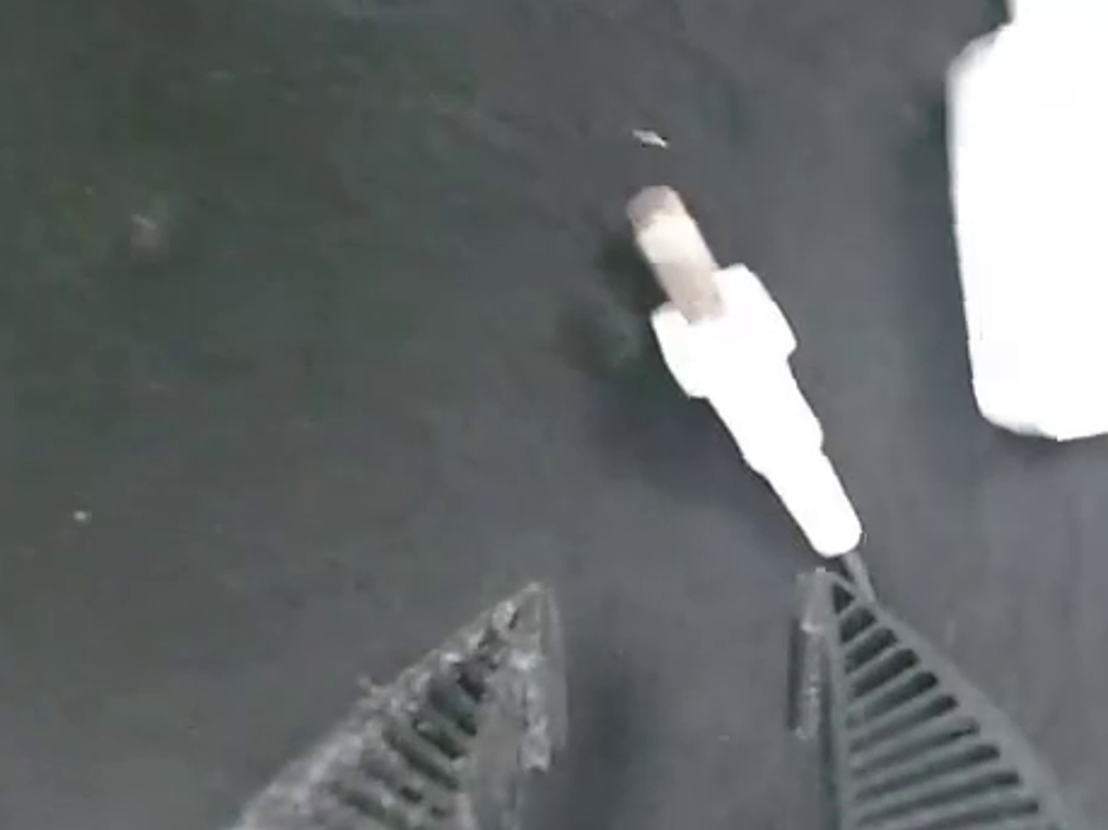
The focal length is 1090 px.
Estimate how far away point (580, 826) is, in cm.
15.7
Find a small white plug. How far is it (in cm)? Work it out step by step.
Pixel: (744, 377)
Edge pixels: (650, 188), (833, 555)
Size in the image = √((833 − 650)² + (555 − 188)²) = 410 px
Physical size ≈ 5.6 cm
Distance from the camera = focal length × physical size ÷ size in the image = 1090 × 5.6 ÷ 410 = 14.9 cm
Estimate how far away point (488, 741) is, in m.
0.107
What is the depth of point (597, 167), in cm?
14.1
